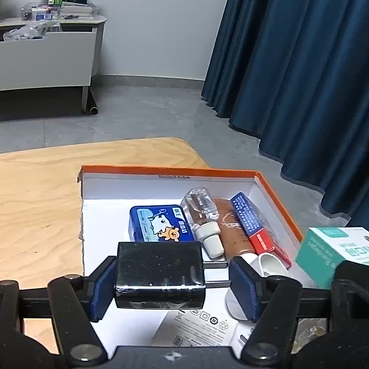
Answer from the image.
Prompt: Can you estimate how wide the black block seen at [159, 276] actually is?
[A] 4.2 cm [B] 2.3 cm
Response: [A] 4.2 cm

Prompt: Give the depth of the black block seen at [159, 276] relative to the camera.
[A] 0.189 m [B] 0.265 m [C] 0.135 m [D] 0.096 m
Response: [C] 0.135 m

